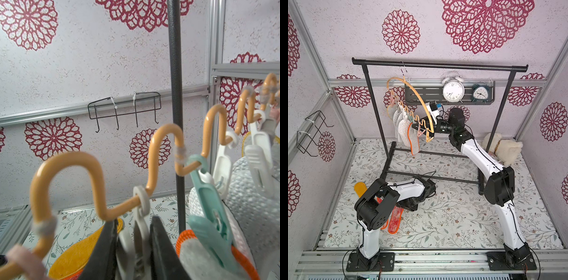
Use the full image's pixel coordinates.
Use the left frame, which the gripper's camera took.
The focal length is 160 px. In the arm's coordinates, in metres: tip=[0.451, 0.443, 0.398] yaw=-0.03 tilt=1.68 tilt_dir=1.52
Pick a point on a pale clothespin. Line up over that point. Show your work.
Pale clothespin: at (139, 232)
Where the gripper would land: (134, 226)
Error right in the picture ≈ 0.003 m
Error up in the picture ≈ -0.009 m
Picture right, in the arm's axes = (cos(yaw), sin(yaw)) = (cos(-0.03), sin(-0.03)) = (1.000, -0.030)
Picture up, in the arm's axes = (-sin(yaw), cos(yaw)) = (0.030, 1.000)
Move = error right · picture right + error up · picture up = 0.003 · (1.000, -0.030) + (-0.009) · (0.030, 1.000) = (0.003, -0.009) m
Goal = tip + move = (0.451, 0.443) + (0.003, -0.009) = (0.454, 0.434) m
Distance to move = √(0.003² + (-0.009)²) = 0.009 m
Lined up already (within 0.02 m)? 0.009 < 0.02, so yes
